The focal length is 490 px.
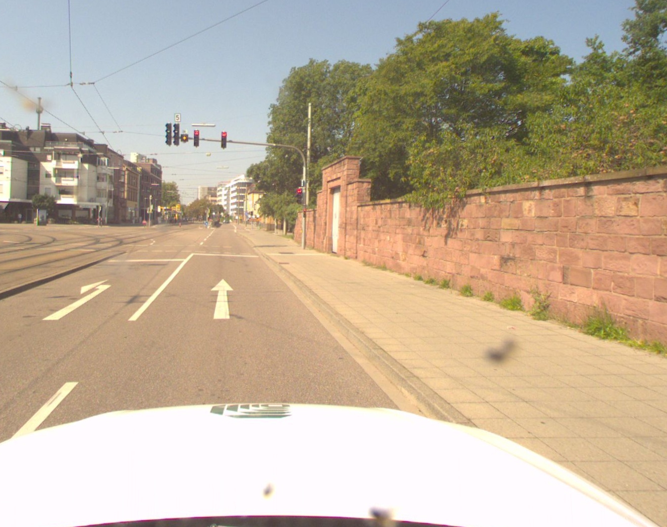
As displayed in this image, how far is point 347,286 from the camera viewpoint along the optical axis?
10.5 metres

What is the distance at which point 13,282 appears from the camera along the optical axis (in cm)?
970

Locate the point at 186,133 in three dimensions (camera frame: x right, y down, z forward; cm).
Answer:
(-743, -645, 2315)

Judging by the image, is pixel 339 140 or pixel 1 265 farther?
pixel 339 140

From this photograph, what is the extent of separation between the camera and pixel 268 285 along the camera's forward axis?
11.3 m

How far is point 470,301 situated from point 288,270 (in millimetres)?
5911

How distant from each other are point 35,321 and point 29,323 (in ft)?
0.44

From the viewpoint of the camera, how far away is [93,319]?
7063mm

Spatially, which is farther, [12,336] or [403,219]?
[403,219]

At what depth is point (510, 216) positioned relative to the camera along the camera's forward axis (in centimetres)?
853

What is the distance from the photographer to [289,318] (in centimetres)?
762

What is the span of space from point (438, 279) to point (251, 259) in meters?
9.24

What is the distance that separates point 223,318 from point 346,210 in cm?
1203

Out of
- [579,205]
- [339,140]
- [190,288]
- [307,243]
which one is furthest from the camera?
[339,140]

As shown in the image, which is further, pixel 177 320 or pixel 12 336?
pixel 177 320

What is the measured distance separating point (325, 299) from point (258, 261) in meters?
9.36

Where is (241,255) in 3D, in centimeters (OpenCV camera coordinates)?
(-399, -33, 2020)

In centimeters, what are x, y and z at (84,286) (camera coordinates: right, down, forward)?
(-564, 55, 1027)

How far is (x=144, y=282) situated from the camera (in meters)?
11.1

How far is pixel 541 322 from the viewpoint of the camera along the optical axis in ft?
23.9

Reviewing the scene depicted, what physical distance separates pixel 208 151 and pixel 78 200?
117ft

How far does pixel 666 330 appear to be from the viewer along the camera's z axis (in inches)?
230

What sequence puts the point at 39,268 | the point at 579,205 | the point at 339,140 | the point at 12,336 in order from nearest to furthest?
the point at 12,336 < the point at 579,205 < the point at 39,268 < the point at 339,140
